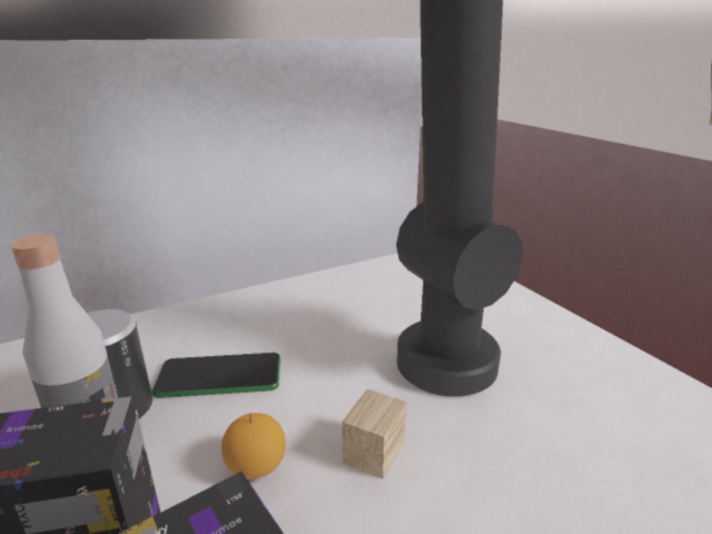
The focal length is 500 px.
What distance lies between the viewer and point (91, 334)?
42.6 cm

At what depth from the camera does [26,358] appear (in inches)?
16.09

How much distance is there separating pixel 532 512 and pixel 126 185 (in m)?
0.70

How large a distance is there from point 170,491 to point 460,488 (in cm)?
26.4

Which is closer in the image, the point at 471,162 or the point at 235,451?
the point at 235,451

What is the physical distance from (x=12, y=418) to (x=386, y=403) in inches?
11.96

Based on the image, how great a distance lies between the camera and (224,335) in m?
0.69

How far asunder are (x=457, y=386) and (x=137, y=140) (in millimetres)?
591

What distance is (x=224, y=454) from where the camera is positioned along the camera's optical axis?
0.45 metres

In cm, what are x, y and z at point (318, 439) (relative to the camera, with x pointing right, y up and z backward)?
(-3.8, -17.8, -51.3)

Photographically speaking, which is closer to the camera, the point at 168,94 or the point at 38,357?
the point at 38,357

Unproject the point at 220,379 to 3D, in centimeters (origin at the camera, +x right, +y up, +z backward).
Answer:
(-15.9, -13.3, -58.9)

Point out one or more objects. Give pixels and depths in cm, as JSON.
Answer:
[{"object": "bottle", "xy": [59, 330], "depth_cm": 40.5}, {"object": "phone", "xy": [218, 375], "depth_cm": 59.7}, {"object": "block", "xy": [374, 433], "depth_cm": 45.0}]

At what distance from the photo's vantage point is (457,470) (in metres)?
0.48

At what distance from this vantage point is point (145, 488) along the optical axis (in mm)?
326

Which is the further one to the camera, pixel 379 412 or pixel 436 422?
pixel 436 422

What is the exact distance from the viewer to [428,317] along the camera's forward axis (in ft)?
1.88

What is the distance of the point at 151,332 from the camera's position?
0.70m
